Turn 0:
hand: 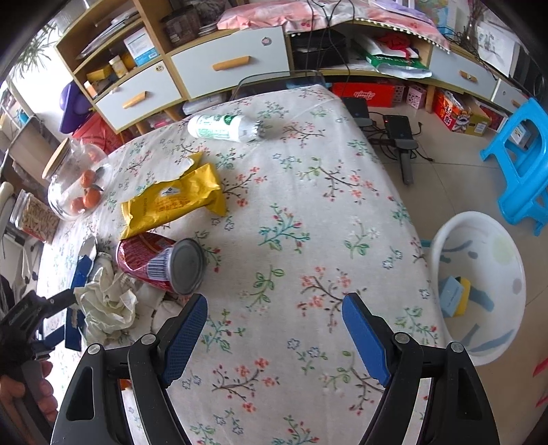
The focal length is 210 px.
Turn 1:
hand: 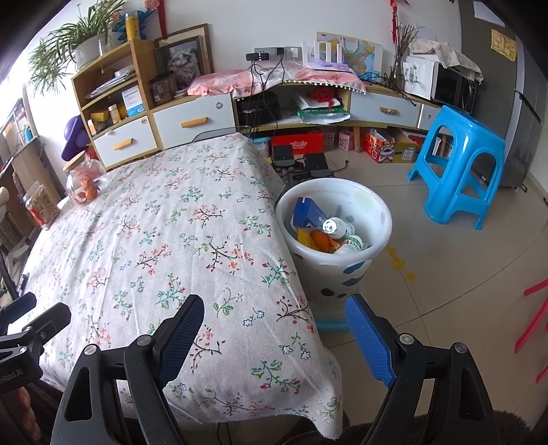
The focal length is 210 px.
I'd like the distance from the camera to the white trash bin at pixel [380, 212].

The camera is 32.3cm from the white trash bin at pixel [380, 212].

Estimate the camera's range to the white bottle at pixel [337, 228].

Maybe 33.8cm.

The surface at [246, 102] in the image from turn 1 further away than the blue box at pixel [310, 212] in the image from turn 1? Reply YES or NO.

YES

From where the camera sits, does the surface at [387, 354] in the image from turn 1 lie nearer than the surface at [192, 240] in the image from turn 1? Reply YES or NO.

YES

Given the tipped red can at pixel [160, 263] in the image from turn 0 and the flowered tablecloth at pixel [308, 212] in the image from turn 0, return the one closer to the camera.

The nearer one is the tipped red can.

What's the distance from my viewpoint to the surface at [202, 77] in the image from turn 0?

Roughly 52.2cm.

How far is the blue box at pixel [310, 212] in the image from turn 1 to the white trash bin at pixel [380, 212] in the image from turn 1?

~12.3cm

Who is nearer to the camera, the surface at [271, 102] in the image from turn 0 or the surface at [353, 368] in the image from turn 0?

Closer: the surface at [353, 368] in the image from turn 0

